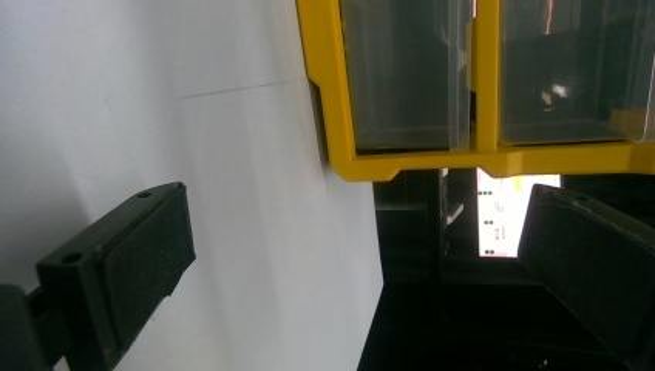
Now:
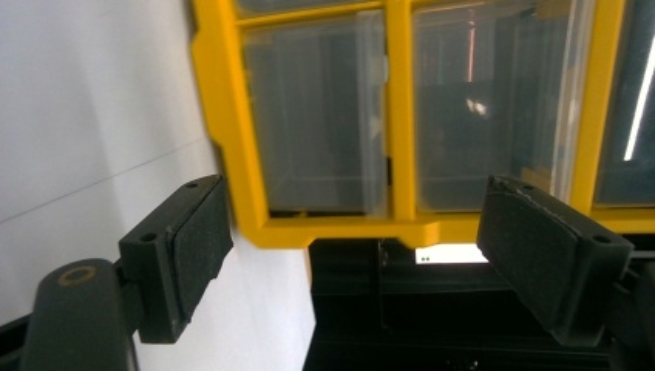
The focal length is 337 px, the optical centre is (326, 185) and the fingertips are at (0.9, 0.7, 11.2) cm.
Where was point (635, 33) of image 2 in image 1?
out of view
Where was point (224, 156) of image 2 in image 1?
[321, 95]
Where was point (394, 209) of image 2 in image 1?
[477, 142]
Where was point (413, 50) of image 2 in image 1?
out of view
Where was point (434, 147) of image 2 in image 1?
[519, 86]
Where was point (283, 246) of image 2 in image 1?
[369, 178]
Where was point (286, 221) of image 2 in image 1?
[373, 156]
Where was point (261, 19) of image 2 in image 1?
out of view
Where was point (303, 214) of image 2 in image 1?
[388, 151]
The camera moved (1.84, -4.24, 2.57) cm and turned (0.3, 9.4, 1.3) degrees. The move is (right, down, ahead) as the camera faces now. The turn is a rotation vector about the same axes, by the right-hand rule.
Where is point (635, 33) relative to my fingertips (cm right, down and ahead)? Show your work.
Same point in image 1: out of view, so can't triangulate
Depth ≈ 15.8 cm
Right of the camera = (x - centre x) * depth / focal length = (635 - 326) * 15.8 / 337 = 14.5 cm
Down from the camera = (y - centre y) * depth / focal length = (33 - 185) * 15.8 / 337 = -7.1 cm
From the fingertips = (right, down, depth) - fingertips = (14.5, -7.1, 15.8) - (0.9, 0.7, 11.2) = (13.6, -7.8, 4.6) cm
Between the fingers? no
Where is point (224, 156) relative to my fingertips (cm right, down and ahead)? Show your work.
Same point in image 1: (321, 95)
Lens distortion: small
Without the rotation = (321, 95) rotated by (-0.3, -9.4, -1.3) degrees = (263, 96)
Parallax in y = 96 - 156 = -60 px
Pixels from centre = 96 - 185 = -89 px
Depth = (focal length * move down - pixels from centre * move ahead) / parallax = (337 * (-4.24) - (-89) * 2.57) / (-60) = (-1428.88 - (-228.73)) / (-60) = -1200.15 / (-60) = 20.0 cm
Right of the camera = (x - centre x) * depth / focal length = (224 - 326) * 20.0 / 337 = -6.1 cm
Down from the camera = (y - centre y) * depth / focal length = (156 - 185) * 20.0 / 337 = -1.7 cm
From the fingertips = (right, down, depth) - fingertips = (-6.1, -1.7, 20.0) - (0.9, 0.7, 11.2) = (-7.0, -2.4, 8.8) cm
Between the fingers? no
